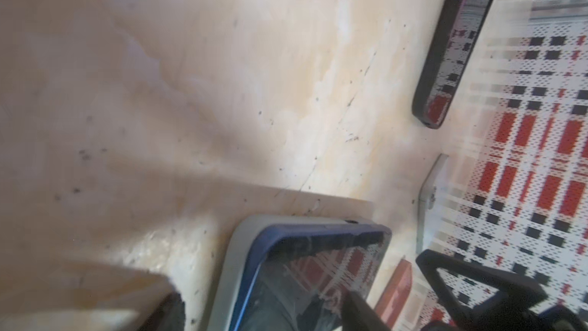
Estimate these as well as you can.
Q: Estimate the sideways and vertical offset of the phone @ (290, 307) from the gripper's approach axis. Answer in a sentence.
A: Shift 1.4 cm right and 2.2 cm down.
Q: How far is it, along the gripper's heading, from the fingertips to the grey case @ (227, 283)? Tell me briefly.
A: The grey case @ (227, 283): 0.9 cm.
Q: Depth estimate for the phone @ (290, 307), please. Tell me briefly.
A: Somewhere near 11.9 cm.
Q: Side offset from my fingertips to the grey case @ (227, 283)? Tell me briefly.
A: Something like 1.3 cm left.
